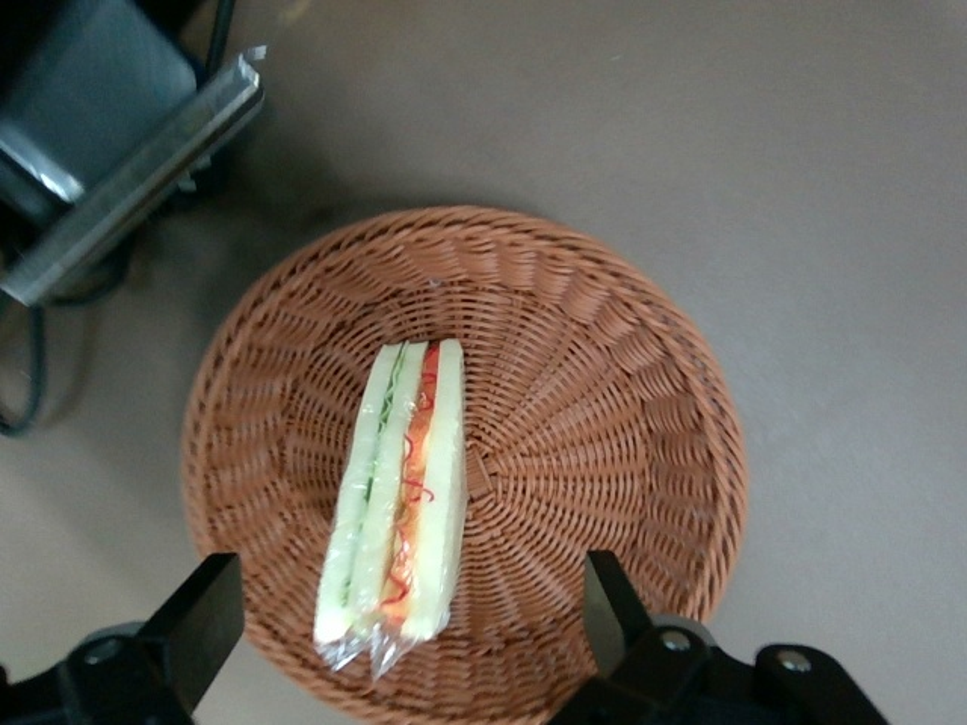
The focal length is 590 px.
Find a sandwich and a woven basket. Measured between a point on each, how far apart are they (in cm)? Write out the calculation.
Sandwich: at (396, 506), depth ≈ 26.7 cm
Woven basket: at (605, 393), depth ≈ 32.7 cm
Offset in the image plane ≈ 11.8 cm
Depth offset = 32.7 - 26.7 = 6.0 cm
Distance = √(offset in the image plane² + depth offset²) = √(11.8² + 6.0²) = 13.2 cm
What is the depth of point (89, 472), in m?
0.374
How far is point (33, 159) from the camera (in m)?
0.285
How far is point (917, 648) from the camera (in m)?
0.353
